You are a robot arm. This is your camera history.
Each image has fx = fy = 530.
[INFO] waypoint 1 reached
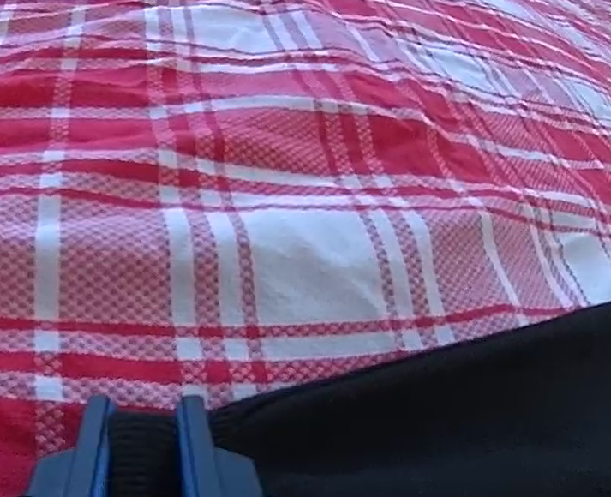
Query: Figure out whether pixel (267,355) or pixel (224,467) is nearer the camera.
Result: pixel (224,467)
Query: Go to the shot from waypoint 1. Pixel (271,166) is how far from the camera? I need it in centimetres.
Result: 19.0
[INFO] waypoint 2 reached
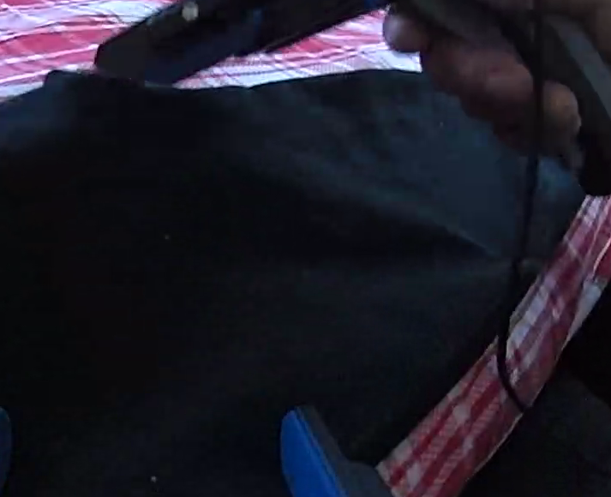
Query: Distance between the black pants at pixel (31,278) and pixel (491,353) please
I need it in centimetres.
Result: 17.3
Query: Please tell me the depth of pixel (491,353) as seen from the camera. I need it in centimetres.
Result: 20.4
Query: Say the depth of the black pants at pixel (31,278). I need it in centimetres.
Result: 12.1
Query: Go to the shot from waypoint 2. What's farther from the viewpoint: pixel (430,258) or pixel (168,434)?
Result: pixel (430,258)
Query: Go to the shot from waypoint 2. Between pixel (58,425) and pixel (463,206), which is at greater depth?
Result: pixel (463,206)
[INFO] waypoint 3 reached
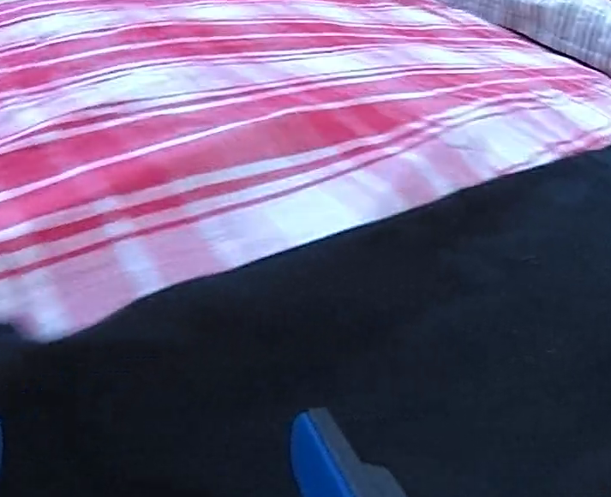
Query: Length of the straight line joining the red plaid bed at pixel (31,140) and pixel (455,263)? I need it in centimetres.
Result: 21.9
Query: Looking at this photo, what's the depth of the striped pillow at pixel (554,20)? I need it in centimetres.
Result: 73.0
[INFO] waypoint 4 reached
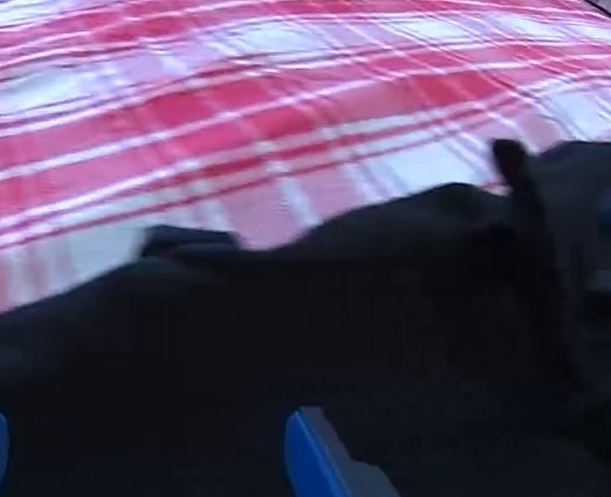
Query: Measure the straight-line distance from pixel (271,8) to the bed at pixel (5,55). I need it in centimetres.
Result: 21.7
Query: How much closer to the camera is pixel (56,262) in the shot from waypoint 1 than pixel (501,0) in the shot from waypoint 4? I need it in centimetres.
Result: 45.2
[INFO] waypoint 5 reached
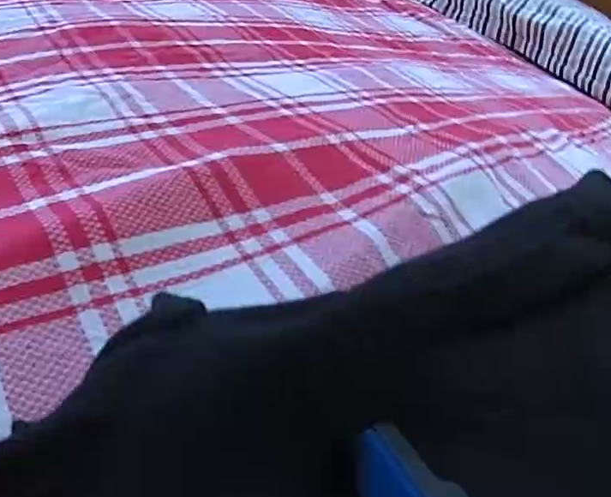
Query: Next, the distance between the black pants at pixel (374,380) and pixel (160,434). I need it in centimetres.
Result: 5.0
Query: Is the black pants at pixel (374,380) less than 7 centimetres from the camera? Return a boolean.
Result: false
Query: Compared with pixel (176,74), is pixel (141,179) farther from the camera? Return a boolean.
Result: false
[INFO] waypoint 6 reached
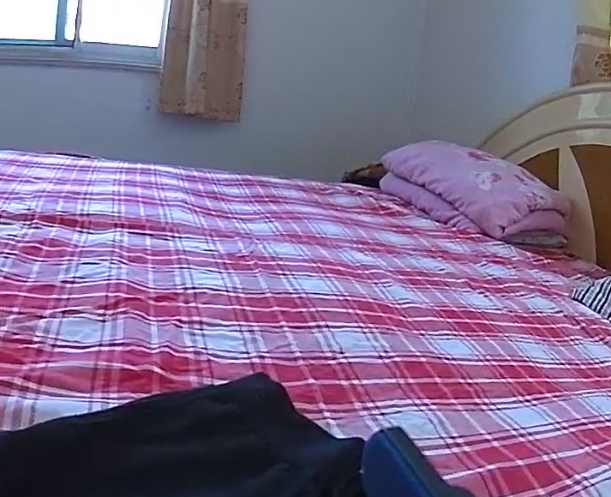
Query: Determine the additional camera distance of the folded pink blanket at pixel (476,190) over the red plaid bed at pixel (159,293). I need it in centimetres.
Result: 77.4
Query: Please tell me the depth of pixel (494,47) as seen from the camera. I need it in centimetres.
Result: 201.1
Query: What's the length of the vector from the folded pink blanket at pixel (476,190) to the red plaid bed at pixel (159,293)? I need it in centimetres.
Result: 105.2
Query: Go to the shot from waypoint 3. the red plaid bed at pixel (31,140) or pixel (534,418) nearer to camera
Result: pixel (534,418)
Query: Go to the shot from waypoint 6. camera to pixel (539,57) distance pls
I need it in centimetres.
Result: 174.5
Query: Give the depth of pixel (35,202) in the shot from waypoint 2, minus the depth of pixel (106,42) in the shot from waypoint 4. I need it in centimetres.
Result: -19.8
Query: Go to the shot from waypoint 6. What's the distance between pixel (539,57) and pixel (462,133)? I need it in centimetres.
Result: 56.3
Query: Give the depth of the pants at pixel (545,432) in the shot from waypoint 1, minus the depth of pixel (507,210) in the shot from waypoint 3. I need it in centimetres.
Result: -10.9
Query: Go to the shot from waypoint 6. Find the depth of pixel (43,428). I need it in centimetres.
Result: 29.1
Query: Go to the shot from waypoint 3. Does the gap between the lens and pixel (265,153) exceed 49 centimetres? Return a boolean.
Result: false
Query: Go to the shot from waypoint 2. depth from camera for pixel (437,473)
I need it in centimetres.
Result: 16.4
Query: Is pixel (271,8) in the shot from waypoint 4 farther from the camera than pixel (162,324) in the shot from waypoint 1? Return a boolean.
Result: true
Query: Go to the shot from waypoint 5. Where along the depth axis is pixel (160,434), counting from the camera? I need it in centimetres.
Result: 10.0
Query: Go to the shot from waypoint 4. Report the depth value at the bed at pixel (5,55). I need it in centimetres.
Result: 30.5
